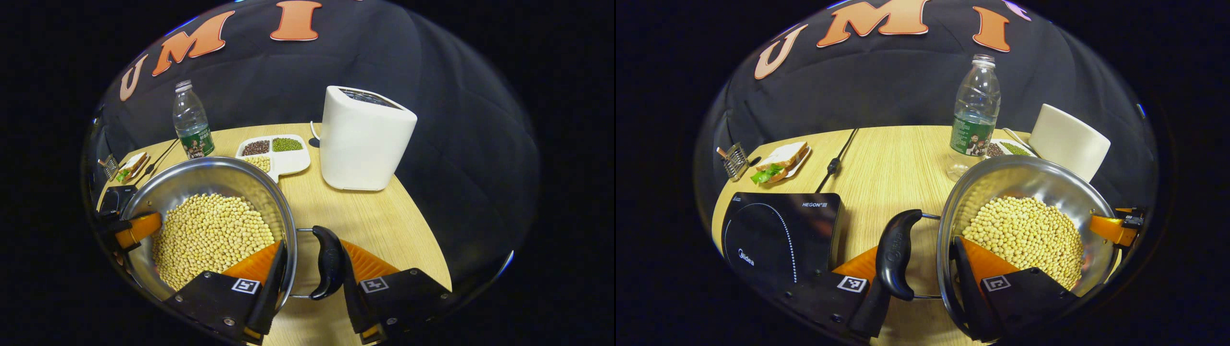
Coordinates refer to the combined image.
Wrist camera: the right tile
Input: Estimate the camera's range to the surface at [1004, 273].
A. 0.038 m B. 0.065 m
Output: B
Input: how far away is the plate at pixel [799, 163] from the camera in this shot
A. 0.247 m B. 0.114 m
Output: A
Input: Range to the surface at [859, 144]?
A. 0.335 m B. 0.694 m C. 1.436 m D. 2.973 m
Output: A
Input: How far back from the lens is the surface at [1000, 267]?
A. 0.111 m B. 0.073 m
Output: B
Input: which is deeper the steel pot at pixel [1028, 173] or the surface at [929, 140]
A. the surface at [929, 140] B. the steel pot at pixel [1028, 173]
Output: A
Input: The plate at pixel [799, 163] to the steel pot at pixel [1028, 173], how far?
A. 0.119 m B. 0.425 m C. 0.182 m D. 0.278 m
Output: B
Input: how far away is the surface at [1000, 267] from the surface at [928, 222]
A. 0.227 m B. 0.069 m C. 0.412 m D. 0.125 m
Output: D
